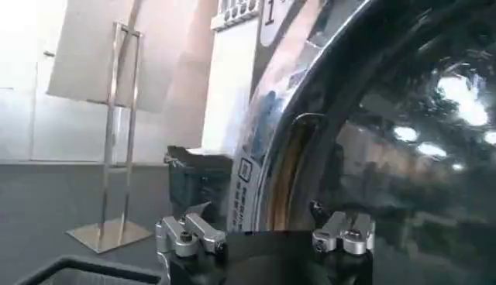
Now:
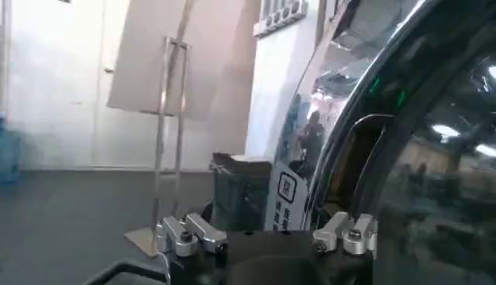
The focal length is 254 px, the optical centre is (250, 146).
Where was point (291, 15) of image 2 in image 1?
[248, 11]
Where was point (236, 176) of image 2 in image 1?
[191, 169]
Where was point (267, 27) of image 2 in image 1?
[225, 21]
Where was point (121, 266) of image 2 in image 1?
[64, 262]
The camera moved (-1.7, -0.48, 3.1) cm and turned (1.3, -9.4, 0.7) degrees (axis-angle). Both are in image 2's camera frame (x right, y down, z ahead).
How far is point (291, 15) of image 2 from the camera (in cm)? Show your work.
Same point in image 1: (248, 11)
Lens distortion: small
Without the rotation = (248, 11) rotated by (-1.3, 9.4, -0.7) degrees = (288, 17)
Disparity in x = 288 − 291 = -3 px, too small to triangulate
Depth ≈ 159.7 cm
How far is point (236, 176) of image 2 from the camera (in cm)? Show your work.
Same point in image 1: (191, 169)
Lens distortion: small
Without the rotation = (191, 169) rotated by (-1.3, 9.4, -0.7) degrees = (234, 175)
Disparity in x = 234 − 236 = -2 px, too small to triangulate
Depth ≈ 148.3 cm
